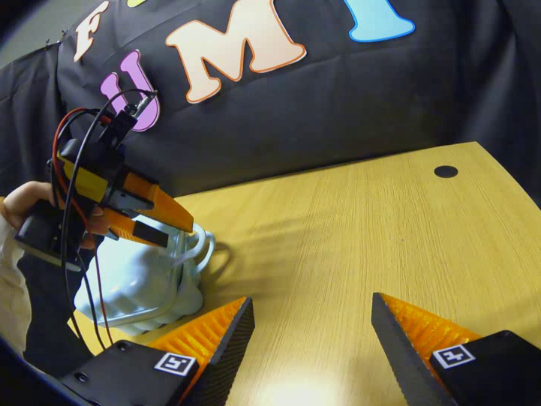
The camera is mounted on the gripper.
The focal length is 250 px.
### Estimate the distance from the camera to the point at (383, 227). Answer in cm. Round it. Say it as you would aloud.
Forty centimetres.

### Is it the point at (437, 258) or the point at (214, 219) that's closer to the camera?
The point at (437, 258).

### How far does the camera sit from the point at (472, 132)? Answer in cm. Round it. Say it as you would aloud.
Forty-eight centimetres.

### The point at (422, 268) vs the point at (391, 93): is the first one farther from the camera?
No.

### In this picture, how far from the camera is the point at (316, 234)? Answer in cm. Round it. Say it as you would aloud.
Forty-six centimetres.

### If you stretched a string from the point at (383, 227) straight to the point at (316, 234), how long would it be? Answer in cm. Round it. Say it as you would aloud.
Thirteen centimetres.

